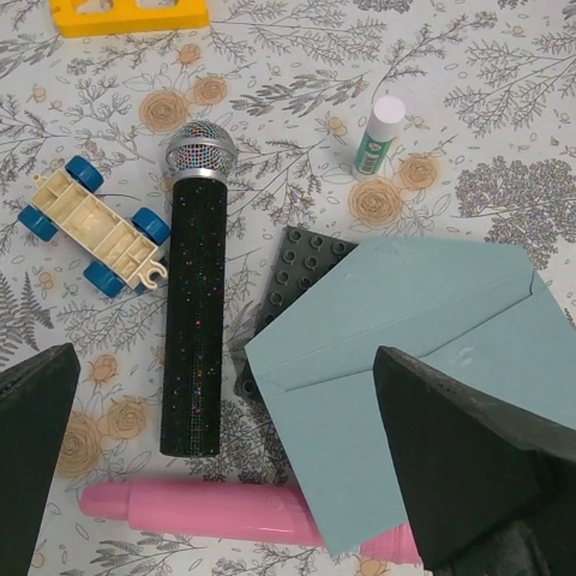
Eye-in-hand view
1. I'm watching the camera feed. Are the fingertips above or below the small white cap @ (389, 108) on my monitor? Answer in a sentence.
The fingertips appear below the small white cap @ (389, 108) in the image.
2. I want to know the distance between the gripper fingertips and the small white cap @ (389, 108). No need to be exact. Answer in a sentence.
The small white cap @ (389, 108) lies roughly 23cm from the fingertips.
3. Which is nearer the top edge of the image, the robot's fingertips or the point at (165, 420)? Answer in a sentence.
The robot's fingertips are closer to the top edge than the point at (165, 420).
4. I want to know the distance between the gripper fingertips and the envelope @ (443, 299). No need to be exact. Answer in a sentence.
The envelope @ (443, 299) lies roughly 25cm from the fingertips.
